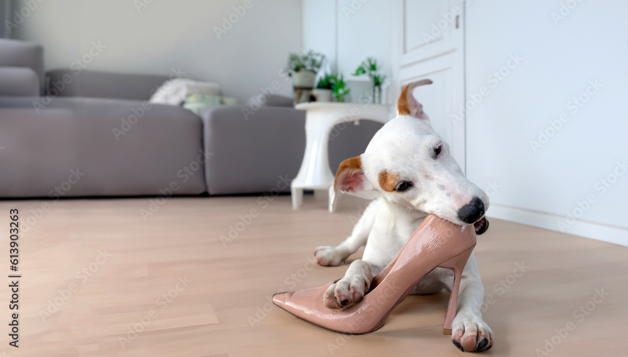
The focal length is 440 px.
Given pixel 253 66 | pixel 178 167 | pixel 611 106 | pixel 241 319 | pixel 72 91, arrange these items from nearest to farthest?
pixel 241 319
pixel 611 106
pixel 178 167
pixel 72 91
pixel 253 66

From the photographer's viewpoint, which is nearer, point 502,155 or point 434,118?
point 502,155

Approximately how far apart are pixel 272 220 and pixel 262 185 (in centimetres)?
112

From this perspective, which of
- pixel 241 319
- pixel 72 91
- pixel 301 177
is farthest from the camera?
pixel 72 91

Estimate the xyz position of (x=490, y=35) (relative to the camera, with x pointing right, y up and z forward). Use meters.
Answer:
(0.88, 0.71, 2.18)

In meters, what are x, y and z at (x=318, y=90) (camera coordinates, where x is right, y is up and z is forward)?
(0.04, 0.83, 4.13)

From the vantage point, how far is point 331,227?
1924 mm

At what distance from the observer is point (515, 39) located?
2029mm

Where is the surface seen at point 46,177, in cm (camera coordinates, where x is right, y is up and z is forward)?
(-172, 1, 282)

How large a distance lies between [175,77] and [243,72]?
937 mm

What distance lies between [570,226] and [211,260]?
1424 millimetres

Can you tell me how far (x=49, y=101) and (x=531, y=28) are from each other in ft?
9.45

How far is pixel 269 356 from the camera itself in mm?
673

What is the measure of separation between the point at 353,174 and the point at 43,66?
485 cm

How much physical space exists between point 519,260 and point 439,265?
73 centimetres

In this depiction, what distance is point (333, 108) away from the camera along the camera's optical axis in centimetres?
246

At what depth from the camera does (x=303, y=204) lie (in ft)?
9.13

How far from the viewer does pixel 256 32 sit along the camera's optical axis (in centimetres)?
623

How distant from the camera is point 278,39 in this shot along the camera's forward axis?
6.32 m

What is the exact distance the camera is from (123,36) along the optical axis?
18.5 feet

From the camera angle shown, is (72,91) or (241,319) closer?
(241,319)

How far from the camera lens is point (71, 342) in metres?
0.72

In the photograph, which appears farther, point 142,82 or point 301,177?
point 142,82
